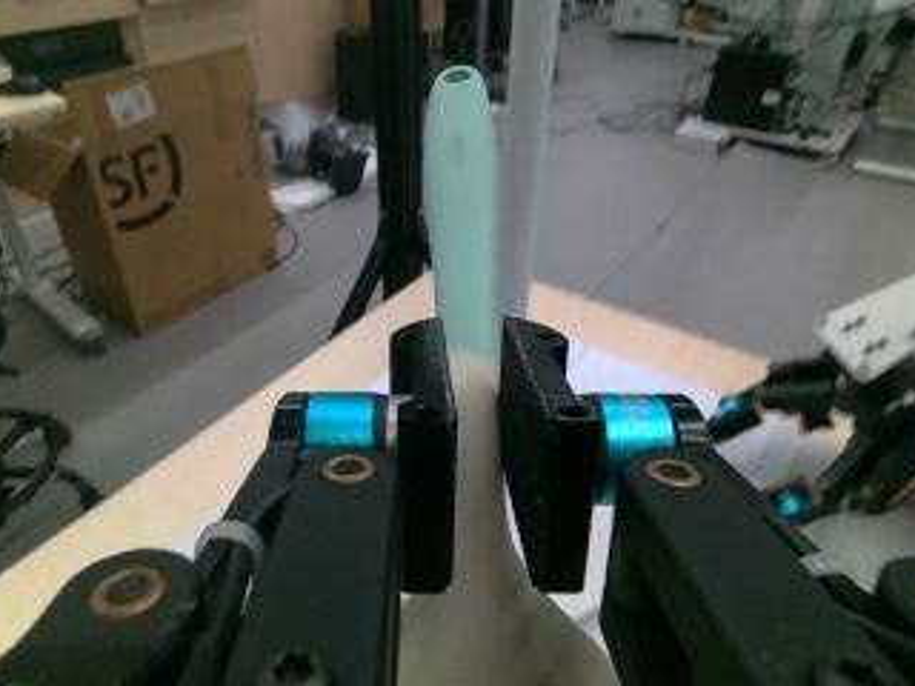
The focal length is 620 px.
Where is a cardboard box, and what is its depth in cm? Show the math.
Position in the image: (144, 167)
Edge pixels: (115, 72), (165, 321)
Size in the image = sqrt((165 - 115)^2 + (321 - 72)^2) = 254 px
True size ≈ 64.3 cm
Distance from the camera = focal length * true size / size in the image = 620 * 64.3 / 254 = 157.0 cm
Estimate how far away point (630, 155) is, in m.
2.790
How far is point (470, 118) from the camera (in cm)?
13.2
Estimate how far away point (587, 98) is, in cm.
352.9
